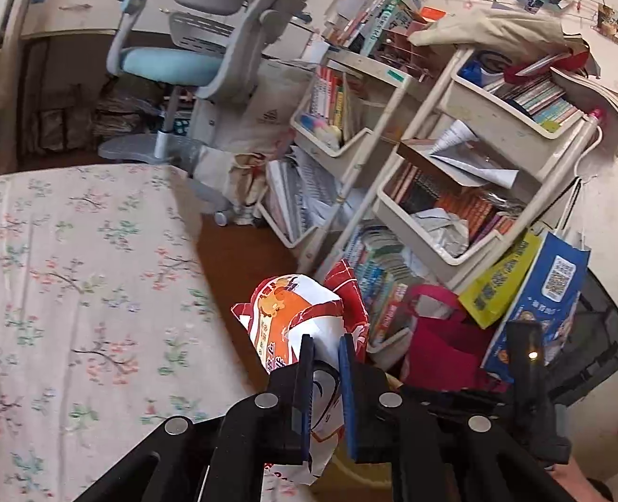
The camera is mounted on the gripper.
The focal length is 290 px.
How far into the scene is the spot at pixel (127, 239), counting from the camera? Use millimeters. Roughly 237 millimeters.
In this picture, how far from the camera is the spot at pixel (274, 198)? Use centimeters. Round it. Roughly 90 centimeters.
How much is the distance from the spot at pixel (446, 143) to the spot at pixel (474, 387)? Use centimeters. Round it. Roughly 51 centimeters.
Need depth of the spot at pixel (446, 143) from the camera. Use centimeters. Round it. Roughly 53 centimeters.
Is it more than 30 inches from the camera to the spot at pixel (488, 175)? Nope.
